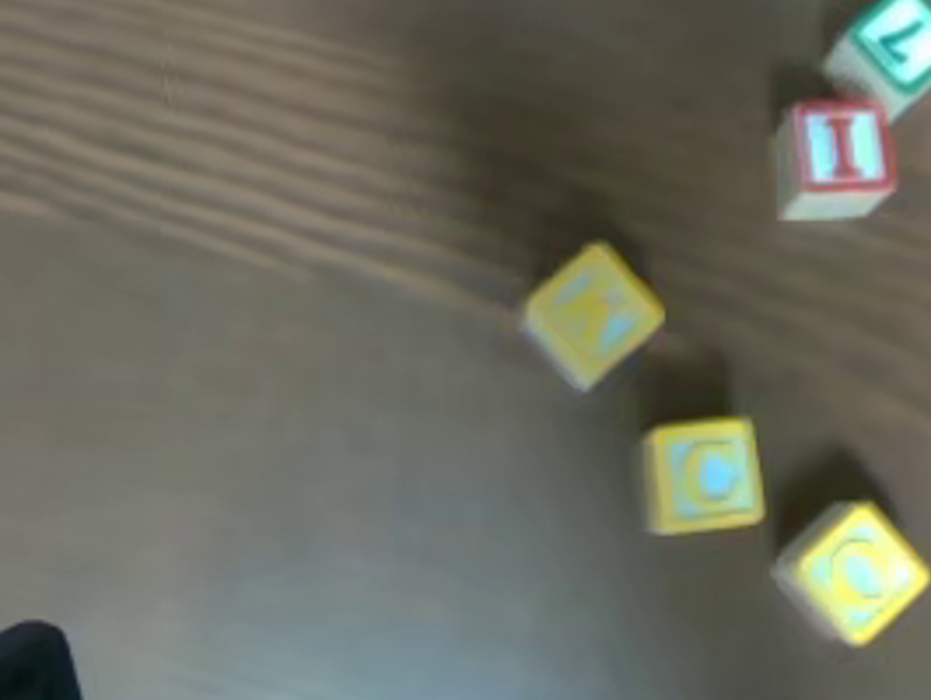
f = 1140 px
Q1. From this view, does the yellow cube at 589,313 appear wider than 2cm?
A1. yes

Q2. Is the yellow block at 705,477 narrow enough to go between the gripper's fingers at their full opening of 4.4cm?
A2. yes

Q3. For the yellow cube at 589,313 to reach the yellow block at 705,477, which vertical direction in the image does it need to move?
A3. down

